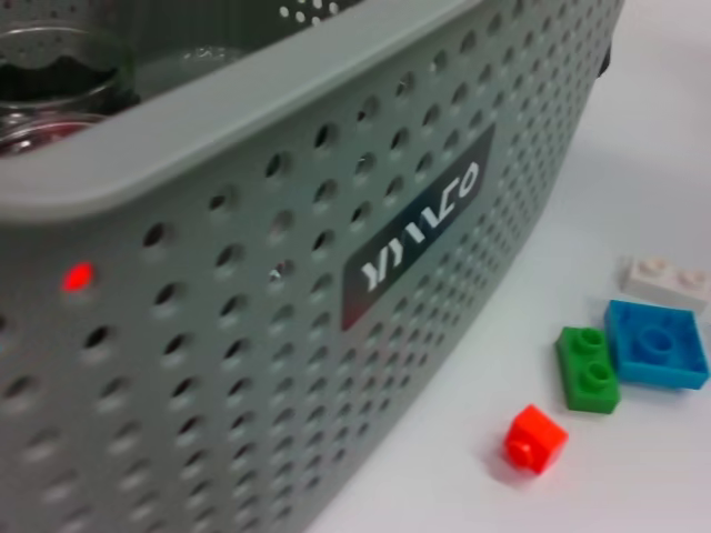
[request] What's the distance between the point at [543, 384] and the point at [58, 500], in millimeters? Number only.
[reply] 190
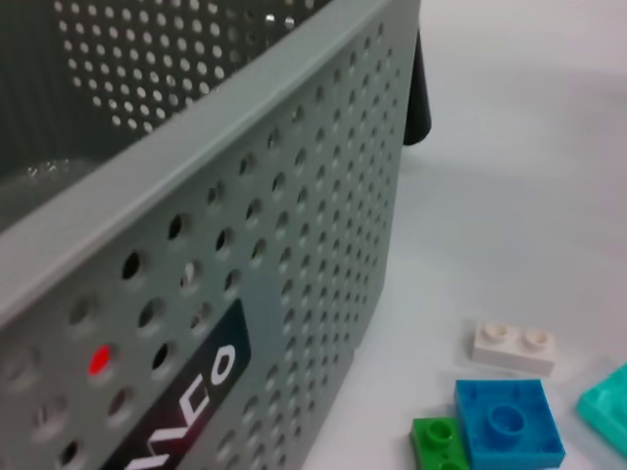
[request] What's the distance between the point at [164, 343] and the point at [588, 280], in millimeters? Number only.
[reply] 240
